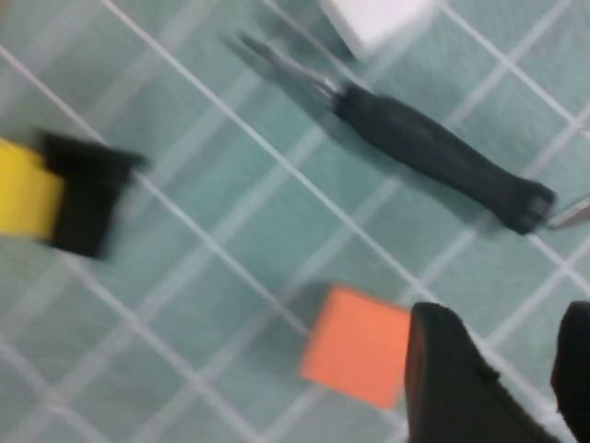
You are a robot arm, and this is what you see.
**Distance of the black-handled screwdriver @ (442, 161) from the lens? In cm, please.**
23.6

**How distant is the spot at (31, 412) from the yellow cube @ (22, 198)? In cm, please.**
10.7

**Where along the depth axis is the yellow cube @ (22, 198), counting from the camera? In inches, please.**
9.8

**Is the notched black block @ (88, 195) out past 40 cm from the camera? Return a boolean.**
False

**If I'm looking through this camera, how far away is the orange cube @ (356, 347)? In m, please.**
0.228

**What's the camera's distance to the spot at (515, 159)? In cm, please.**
26.0

